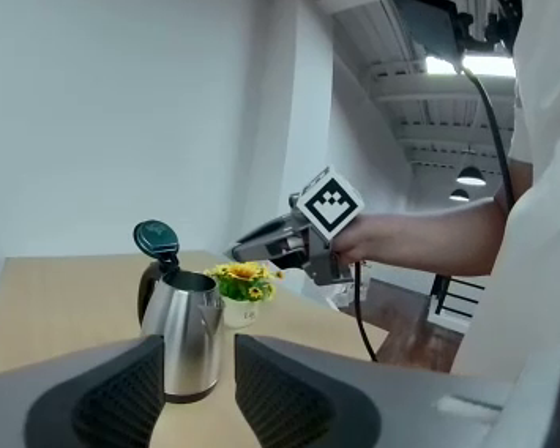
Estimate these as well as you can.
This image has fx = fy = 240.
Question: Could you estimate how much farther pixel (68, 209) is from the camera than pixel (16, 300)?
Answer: 34.3 centimetres

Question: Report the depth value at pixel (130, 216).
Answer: 93.3 centimetres

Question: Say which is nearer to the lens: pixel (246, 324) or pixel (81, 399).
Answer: pixel (81, 399)

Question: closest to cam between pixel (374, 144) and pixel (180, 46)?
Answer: pixel (180, 46)

